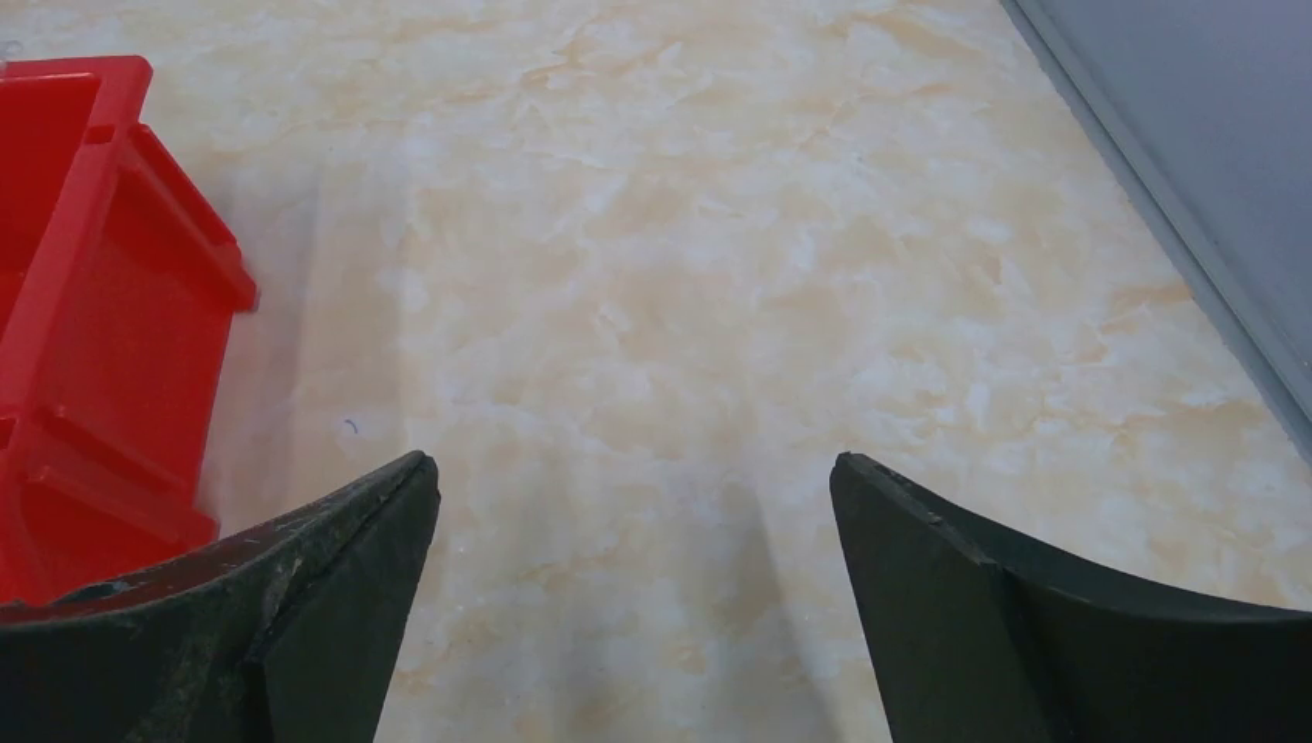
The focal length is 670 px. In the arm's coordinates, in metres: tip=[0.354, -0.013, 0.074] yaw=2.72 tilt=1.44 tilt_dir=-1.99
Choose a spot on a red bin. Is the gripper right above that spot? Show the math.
Red bin: at (124, 282)
Going straight down, the gripper lands at: (642, 555)
Gap right in the image ≈ -0.140 m
Gap up in the image ≈ 0.055 m
Image right, in the arm's axes = (cos(yaw), sin(yaw)) = (cos(2.72), sin(2.72)) = (-0.912, 0.409)
Image up, in the arm's axes = (-sin(yaw), cos(yaw)) = (-0.409, -0.912)
Move = gap right × image right + gap up × image up = -0.140 × (-0.912, 0.409) + 0.055 × (-0.409, -0.912) = (0.105, -0.107) m
Target = tip + move = (0.354, -0.013) + (0.105, -0.107) = (0.459, -0.120) m
Length of the move = √(0.105² + (-0.107)²) = 0.150 m
Lined up (within 0.02 m)? 0.150 ≥ 0.02, so no
